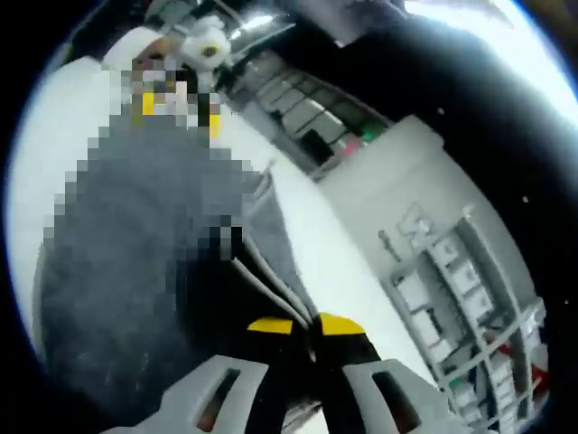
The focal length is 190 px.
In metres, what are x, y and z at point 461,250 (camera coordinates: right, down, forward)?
(2.058, 0.322, 1.830)

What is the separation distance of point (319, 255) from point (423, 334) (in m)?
2.180

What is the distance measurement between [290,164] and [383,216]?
2.029 m

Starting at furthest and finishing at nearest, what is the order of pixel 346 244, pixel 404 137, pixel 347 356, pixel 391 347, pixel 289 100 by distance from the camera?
pixel 289 100 → pixel 404 137 → pixel 346 244 → pixel 391 347 → pixel 347 356

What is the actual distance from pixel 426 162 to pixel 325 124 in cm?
251.1

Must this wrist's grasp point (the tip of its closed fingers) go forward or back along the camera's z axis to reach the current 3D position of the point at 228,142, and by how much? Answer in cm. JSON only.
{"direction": "forward", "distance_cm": 25.5}

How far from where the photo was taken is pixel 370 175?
253.6 cm

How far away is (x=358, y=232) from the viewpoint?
8.701 ft

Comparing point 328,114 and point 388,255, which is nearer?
point 388,255

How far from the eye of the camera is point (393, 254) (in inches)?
93.26

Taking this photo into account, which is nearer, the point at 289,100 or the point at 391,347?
the point at 391,347

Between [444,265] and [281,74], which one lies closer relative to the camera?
[444,265]

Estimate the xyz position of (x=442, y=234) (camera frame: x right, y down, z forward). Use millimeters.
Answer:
(1440, 98, 1569)

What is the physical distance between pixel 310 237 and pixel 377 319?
0.925ft

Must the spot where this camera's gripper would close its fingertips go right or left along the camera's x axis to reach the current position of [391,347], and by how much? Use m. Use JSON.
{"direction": "right", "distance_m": 0.217}

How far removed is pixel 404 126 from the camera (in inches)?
93.16

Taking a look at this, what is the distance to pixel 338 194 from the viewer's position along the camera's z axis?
2728mm

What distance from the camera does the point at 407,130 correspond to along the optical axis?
233.2cm

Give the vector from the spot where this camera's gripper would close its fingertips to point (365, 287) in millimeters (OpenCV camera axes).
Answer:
(183, 134, 414)

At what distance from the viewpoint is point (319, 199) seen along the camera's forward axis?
2.911 ft

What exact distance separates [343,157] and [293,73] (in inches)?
177.11

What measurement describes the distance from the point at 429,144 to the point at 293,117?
11.342 ft

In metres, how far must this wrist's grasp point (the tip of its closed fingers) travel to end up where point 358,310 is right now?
0.285

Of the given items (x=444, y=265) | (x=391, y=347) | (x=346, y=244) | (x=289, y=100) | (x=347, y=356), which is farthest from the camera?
(x=289, y=100)

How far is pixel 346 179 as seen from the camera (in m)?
2.689

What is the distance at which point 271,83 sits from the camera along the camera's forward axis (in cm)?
503.3

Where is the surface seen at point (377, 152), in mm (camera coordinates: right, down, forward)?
(1106, -1065, 2520)
